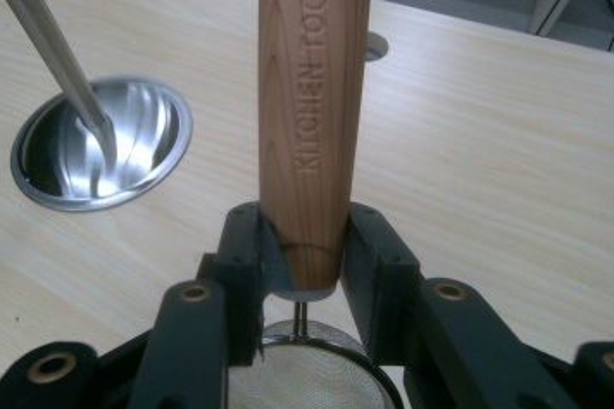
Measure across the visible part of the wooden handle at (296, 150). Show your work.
True size: about 2.2 cm
Endpoints: (259, 150), (354, 150)
Apparent size = 354 - 259 = 95 px
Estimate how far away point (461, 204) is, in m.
0.26
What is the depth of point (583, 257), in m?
0.24
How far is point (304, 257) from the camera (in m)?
0.09
